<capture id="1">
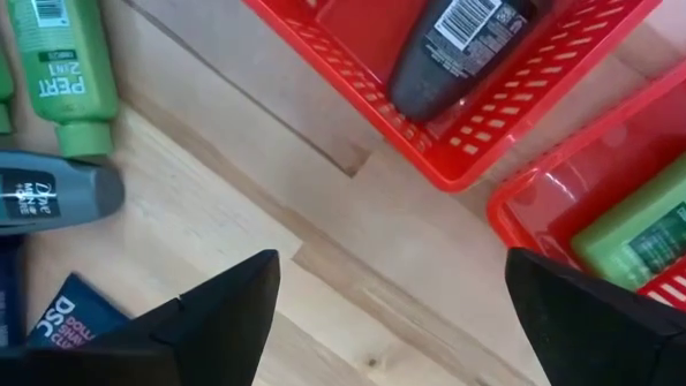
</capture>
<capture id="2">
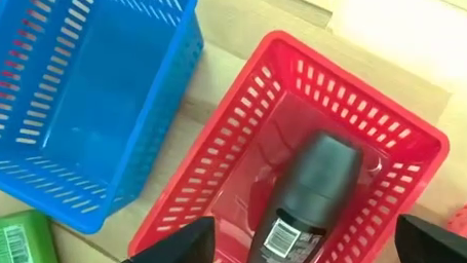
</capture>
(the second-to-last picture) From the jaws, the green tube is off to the left as seen in the photo.
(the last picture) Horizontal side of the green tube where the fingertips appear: right
